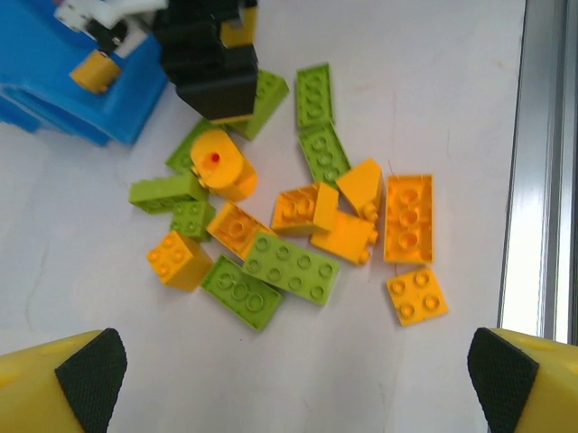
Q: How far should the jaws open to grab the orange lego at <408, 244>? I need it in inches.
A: 1.2 inches
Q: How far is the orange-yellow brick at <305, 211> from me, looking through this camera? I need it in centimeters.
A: 25.8 centimeters
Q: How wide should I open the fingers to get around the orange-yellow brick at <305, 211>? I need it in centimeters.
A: 3.6 centimeters
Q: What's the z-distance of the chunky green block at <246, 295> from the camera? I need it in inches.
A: 10.6 inches
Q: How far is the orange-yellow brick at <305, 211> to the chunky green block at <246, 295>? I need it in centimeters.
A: 7.8 centimeters
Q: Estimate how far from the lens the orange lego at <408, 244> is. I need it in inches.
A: 9.4 inches
